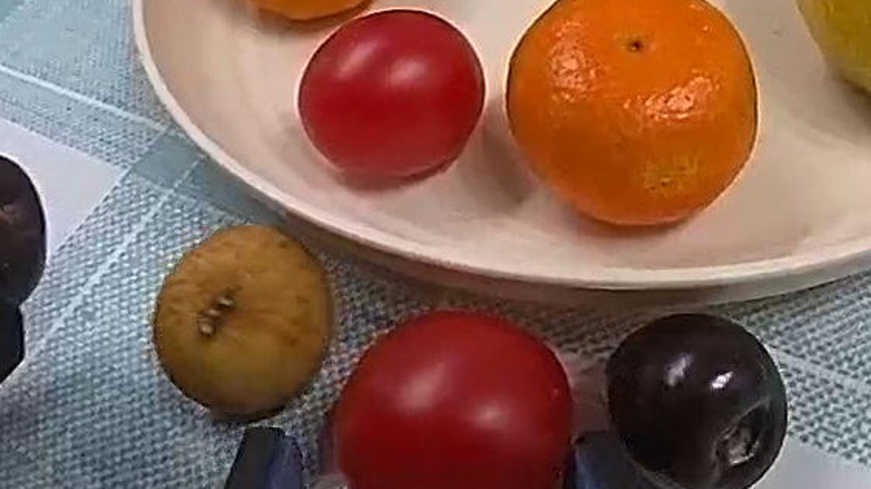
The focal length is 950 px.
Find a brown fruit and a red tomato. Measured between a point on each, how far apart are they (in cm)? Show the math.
Brown fruit: at (243, 318), depth: about 14.1 cm
Red tomato: at (451, 423), depth: about 12.0 cm
Difference across the image: about 3.3 cm
Depth difference = 14.1 - 12.0 = 2.1 cm
Total distance = sqrt(difference across the image^2 + depth difference^2) = sqrt(3.3^2 + 2.1^2) = 3.9 cm
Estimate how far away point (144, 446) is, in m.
0.159
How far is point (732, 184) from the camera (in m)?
0.175
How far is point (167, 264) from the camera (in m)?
0.185
